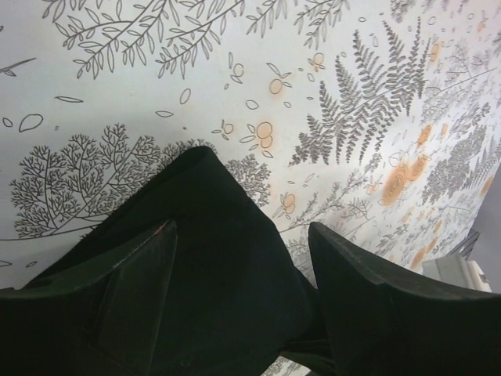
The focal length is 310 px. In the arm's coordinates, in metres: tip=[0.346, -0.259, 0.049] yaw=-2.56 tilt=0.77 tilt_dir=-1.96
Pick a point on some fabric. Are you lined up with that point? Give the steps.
Fabric: pixel (350, 113)
Spot straight below the gripper: (216, 209)
Error right in the image ~ 0.115 m
Error up in the image ~ 0.036 m
Image right, in the arm's axes = (cos(yaw), sin(yaw)) = (cos(-2.56), sin(-2.56)) = (-0.836, -0.549)
Image up, in the arm's axes = (-sin(yaw), cos(yaw)) = (0.549, -0.836)
Move = error right * image right + error up * image up = 0.115 * (-0.836, -0.549) + 0.036 * (0.549, -0.836) = (-0.076, -0.093) m
Goal = tip + move = (0.346, -0.259) + (-0.076, -0.093) = (0.270, -0.352) m
Distance to move = sqrt((-0.076)**2 + (-0.093)**2) = 0.120 m
Lined up (within 0.02 m)? 0.120 >= 0.02, so no
